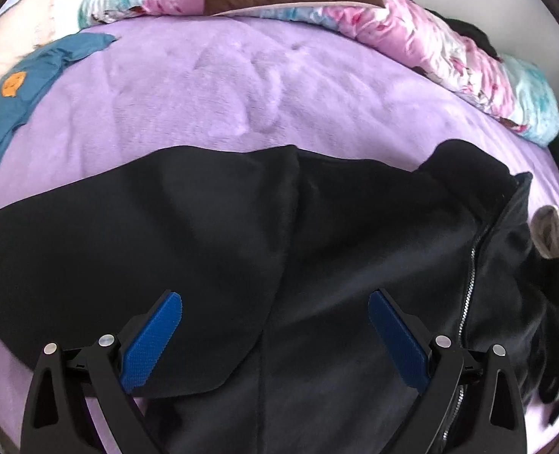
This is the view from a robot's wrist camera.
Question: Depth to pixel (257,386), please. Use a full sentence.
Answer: From where the picture was taken, pixel (257,386) is about 13.9 centimeters away.

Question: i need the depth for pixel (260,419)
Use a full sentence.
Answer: Pixel (260,419) appears at a camera distance of 12.9 centimeters.

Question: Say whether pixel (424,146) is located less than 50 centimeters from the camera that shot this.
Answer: yes

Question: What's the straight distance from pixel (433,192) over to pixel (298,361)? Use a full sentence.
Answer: Pixel (298,361) lies at a distance from pixel (433,192) of about 21.9 centimeters.

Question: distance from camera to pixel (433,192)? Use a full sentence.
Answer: The camera is separated from pixel (433,192) by 22.0 centimeters.

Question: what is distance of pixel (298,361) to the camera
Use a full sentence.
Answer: Along the camera's viewing axis, pixel (298,361) is 15.1 centimeters out.

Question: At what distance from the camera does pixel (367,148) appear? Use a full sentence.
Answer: Measured from the camera, pixel (367,148) is 28.0 centimeters away.

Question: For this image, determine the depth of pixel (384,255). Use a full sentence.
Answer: From the lens, pixel (384,255) is about 18.5 centimeters away.

